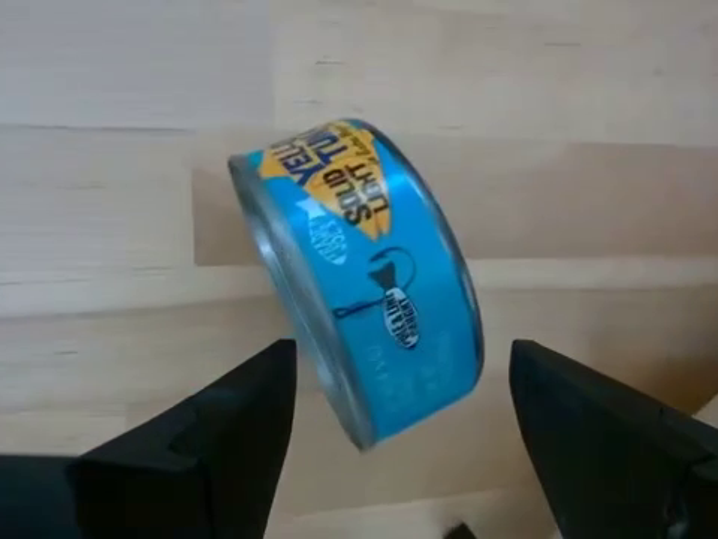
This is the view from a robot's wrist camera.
(1) I'd like to know the distance between the blue tin at (362, 277) and point (691, 159). (in centimeters)
Solution: 19.6
(2) Is it point (654, 315) or the blue tin at (362, 277) that's farther from the camera?
Solution: point (654, 315)
(3) Depth reading at point (679, 292) (centimeters)?
Solution: 21.8
(4) depth of point (467, 402)
(in centimeters)
Solution: 19.6
(5) Tell me the distance from the camera to point (626, 234). (in centimeters)
Solution: 21.0
(6) Please report the distance between the lens and point (135, 268). (in centimeters)
Solution: 16.3
